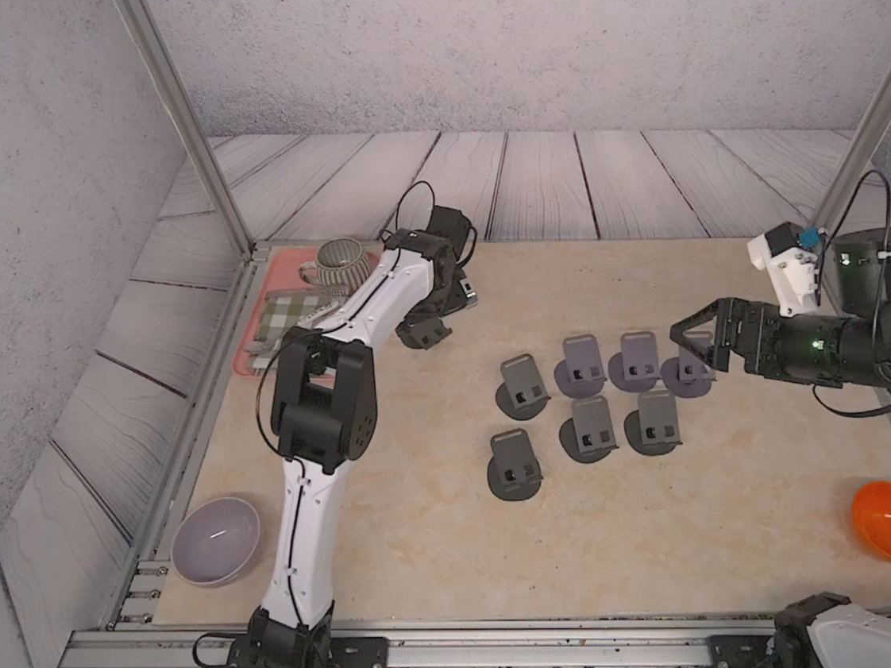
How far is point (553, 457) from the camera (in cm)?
93.6
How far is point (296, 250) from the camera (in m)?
1.25
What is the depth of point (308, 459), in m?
0.61
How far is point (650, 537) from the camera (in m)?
0.86
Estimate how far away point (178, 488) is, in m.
0.92
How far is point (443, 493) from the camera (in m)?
0.90
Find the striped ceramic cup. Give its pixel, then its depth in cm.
(337, 262), 118.0 cm
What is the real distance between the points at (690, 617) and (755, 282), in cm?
63.5
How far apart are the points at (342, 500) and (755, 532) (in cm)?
59.5
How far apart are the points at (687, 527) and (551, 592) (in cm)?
22.0
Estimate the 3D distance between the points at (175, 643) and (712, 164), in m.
1.14
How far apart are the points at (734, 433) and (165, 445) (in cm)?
92.9
